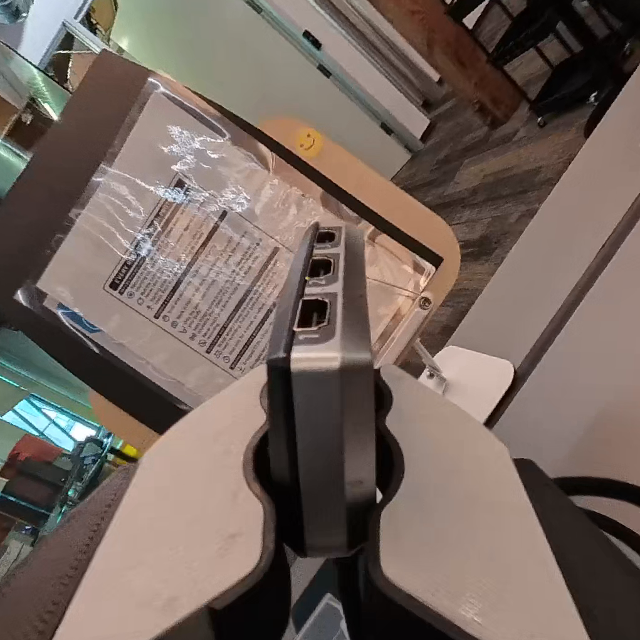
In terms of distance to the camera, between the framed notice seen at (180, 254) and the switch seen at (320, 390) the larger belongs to the framed notice.
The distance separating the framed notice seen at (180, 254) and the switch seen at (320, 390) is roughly 0.43 meters.
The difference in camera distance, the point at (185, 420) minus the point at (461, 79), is -2.91 meters.
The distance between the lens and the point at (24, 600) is 0.06 meters.
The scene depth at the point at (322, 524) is 0.08 meters.
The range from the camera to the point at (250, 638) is 0.06 meters.
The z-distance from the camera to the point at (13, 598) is 0.06 meters.
